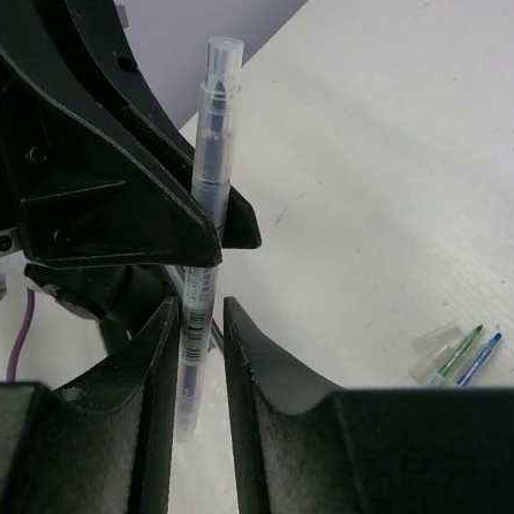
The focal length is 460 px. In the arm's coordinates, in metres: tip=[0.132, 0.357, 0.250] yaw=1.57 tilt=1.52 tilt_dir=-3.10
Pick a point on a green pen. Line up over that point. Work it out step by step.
Green pen: pixel (470, 338)
Spot straight below the gripper: (200, 298)
Offset right in the image ≈ 0.054 m
Offset up in the image ≈ 0.055 m (measured in the arm's xy plane; from this camera angle, the point appears below the landing spot)
Image right, in the arm's axes = (cos(yaw), sin(yaw)) = (cos(1.57), sin(1.57)) = (0.001, 1.000)
Image up, in the arm's axes = (-sin(yaw), cos(yaw)) = (-1.000, 0.001)
Move = offset right × image right + offset up × image up = 0.054 × (0.001, 1.000) + 0.055 × (-1.000, 0.001) = (-0.055, 0.054) m
Target = tip + move = (0.132, 0.357) + (-0.055, 0.054) = (0.077, 0.411) m
Length of the move = √((-0.055)² + 0.054²) = 0.077 m
Lined up before moving (within 0.02 m)? 0.077 ≥ 0.02, so no
